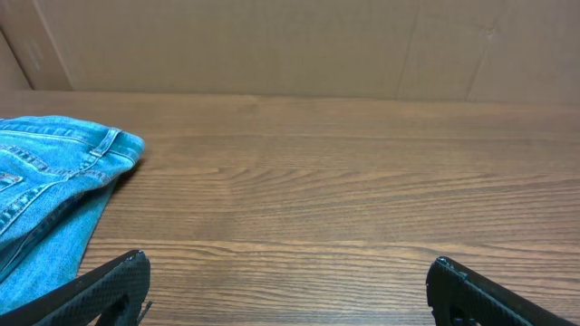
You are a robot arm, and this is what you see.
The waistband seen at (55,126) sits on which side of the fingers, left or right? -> Easy: left.
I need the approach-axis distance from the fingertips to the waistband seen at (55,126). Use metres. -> 0.261m along the approach axis.
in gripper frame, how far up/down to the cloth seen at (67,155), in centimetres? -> Move 6.2cm down.
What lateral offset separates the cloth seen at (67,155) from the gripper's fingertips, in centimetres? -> Estimate: 24.9cm left.
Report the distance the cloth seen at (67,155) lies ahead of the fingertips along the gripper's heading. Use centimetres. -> Looks like 22.5cm.
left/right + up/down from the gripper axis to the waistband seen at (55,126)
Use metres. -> Move 0.281m left and 0.041m down.
